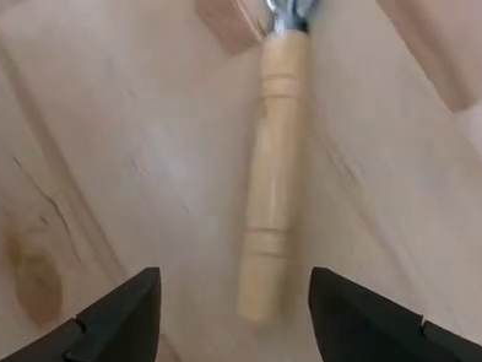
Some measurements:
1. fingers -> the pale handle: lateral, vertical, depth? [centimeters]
1.4 cm right, then 2.5 cm up, then 3.9 cm forward
